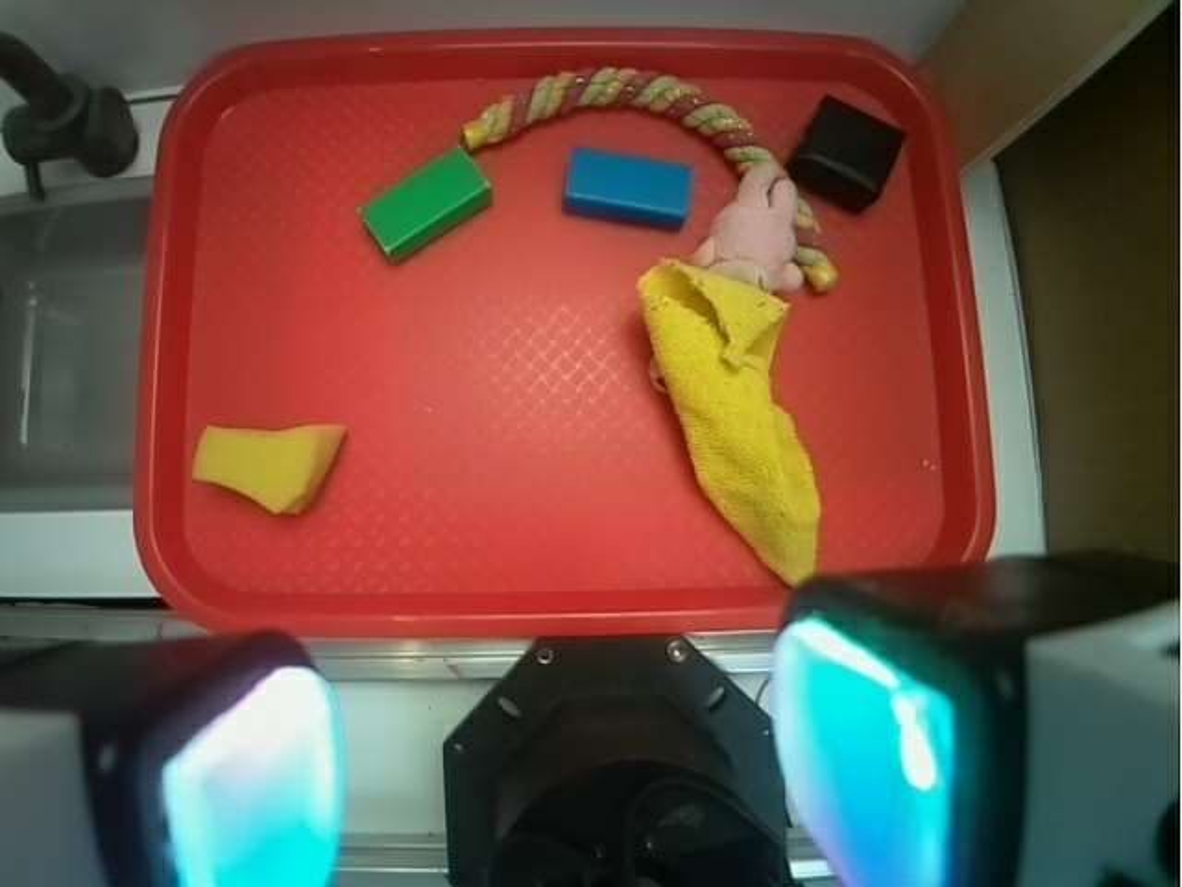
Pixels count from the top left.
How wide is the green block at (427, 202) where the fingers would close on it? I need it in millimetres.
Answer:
roughly 32 millimetres
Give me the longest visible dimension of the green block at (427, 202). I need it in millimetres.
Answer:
roughly 61 millimetres
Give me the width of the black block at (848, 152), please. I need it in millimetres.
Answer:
roughly 47 millimetres
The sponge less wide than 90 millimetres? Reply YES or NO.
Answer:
YES
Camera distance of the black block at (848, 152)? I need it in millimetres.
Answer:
roughly 292 millimetres
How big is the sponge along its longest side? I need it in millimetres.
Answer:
roughly 64 millimetres
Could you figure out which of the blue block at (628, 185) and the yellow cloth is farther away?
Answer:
the blue block
